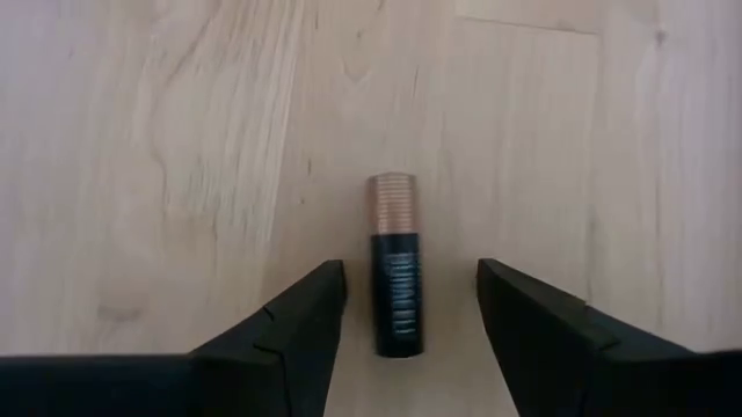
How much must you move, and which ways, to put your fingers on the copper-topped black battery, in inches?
left: 0.2, up: 0.5, back: 0.2
